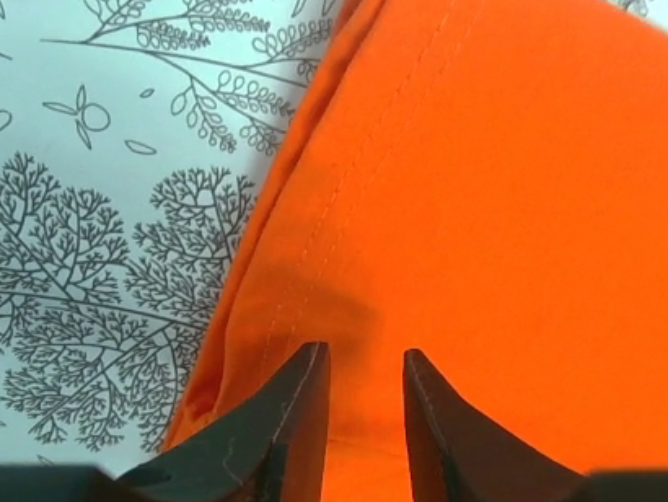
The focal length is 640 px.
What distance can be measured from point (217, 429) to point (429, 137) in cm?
7.7

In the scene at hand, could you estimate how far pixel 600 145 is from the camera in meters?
0.15

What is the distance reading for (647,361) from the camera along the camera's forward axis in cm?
17.7

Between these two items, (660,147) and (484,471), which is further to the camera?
(660,147)

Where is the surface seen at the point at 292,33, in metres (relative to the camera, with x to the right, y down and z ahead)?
(-0.009, -0.047, 0.141)

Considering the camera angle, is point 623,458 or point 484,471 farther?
point 623,458

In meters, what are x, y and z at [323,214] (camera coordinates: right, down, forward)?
(-0.002, -0.008, 0.140)

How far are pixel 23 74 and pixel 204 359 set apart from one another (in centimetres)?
7.3

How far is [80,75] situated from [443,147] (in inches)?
3.07

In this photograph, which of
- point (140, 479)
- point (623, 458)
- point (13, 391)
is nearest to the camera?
point (140, 479)

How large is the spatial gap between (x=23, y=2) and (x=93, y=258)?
0.180 feet

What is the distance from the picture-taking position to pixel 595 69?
0.14 meters

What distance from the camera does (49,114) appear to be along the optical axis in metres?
0.14

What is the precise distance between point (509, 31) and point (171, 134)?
0.247ft

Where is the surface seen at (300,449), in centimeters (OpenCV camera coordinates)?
(-0.4, 2.7, 8.5)

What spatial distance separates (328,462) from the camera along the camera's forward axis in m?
0.17

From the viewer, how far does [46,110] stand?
138mm

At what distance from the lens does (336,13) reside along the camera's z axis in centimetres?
14.1

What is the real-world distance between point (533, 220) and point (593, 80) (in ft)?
0.11

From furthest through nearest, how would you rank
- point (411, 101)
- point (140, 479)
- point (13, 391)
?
point (13, 391) → point (411, 101) → point (140, 479)

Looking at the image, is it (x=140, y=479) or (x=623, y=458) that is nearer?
(x=140, y=479)

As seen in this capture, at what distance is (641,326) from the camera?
17.3 cm

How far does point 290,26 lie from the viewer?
140mm
